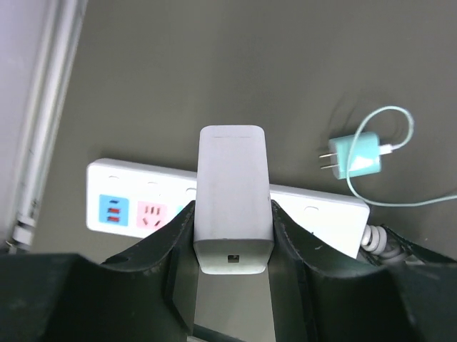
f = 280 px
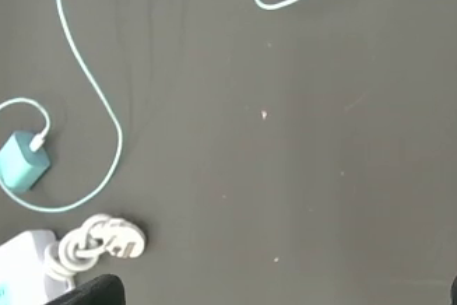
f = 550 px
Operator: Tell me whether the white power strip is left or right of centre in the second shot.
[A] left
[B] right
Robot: A
